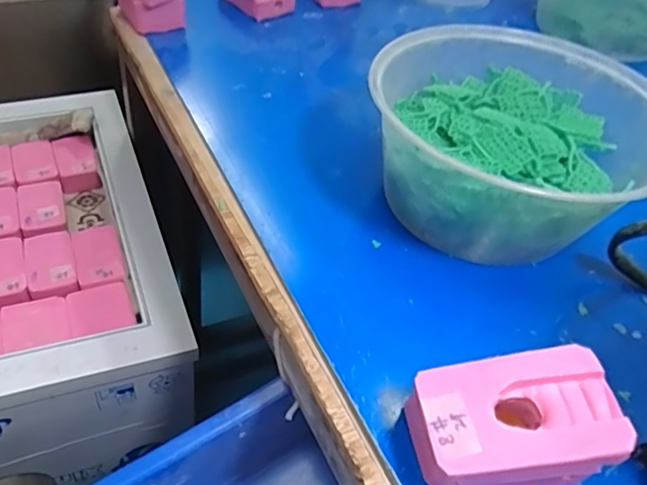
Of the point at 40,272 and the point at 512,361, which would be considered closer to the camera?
the point at 512,361

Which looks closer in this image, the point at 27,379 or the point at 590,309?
the point at 590,309

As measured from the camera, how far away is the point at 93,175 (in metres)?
0.61

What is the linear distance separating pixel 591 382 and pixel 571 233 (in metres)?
0.11

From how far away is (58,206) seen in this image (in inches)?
21.80

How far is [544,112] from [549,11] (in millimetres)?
238

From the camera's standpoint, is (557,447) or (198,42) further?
(198,42)

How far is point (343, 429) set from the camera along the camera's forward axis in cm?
26.0

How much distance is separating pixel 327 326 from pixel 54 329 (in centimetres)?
30.2

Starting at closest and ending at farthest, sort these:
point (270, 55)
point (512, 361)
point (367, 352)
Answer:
point (512, 361), point (367, 352), point (270, 55)

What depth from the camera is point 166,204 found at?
0.81 metres

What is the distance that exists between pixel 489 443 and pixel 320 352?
89mm

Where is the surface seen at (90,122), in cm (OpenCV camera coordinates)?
(-27.3, -13.9, 62.3)

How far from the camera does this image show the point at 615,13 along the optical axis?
1.880 feet

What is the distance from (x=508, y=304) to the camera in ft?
1.07

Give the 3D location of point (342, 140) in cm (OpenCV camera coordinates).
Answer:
(1.1, -7.3, 41.8)

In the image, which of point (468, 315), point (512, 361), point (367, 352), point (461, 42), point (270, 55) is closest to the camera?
point (512, 361)

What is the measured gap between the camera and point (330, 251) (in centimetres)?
33.6

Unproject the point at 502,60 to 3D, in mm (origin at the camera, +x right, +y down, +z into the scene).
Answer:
(113, -117, 396)

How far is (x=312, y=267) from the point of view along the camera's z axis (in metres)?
0.32

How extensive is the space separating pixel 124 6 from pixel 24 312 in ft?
0.95

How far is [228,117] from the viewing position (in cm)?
41.1

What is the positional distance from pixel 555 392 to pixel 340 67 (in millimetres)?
340
